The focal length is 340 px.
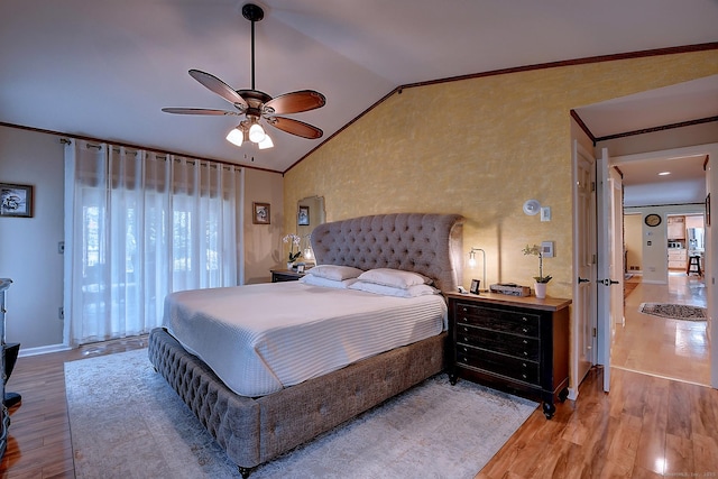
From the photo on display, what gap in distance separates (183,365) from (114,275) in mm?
2686

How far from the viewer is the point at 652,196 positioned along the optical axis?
792 centimetres

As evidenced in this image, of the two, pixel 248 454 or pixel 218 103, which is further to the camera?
pixel 218 103

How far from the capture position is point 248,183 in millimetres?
5629

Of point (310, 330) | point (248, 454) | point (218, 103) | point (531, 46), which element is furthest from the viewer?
point (218, 103)

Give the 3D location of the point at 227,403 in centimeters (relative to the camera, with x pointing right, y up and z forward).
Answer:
(-74, -91, 188)

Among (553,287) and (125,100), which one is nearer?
(553,287)

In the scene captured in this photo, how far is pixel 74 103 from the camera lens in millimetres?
3531

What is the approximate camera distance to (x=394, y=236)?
13.2ft

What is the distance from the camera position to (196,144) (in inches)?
185

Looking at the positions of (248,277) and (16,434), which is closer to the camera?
(16,434)

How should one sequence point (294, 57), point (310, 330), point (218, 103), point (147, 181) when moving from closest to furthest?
1. point (310, 330)
2. point (294, 57)
3. point (218, 103)
4. point (147, 181)

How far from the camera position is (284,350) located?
1.99 metres

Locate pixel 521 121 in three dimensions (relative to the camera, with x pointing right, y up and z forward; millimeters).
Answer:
(1504, 1093, 3131)

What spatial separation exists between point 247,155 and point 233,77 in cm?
203

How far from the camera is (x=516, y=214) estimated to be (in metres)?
3.17

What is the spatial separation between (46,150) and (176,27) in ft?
8.98

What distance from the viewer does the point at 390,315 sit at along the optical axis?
8.82 feet

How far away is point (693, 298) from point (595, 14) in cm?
788

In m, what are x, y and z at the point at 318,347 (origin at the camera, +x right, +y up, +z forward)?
(-0.26, -0.69, 2.15)

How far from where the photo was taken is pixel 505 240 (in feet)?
10.7

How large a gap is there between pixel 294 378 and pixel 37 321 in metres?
3.89

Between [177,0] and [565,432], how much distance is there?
4036mm
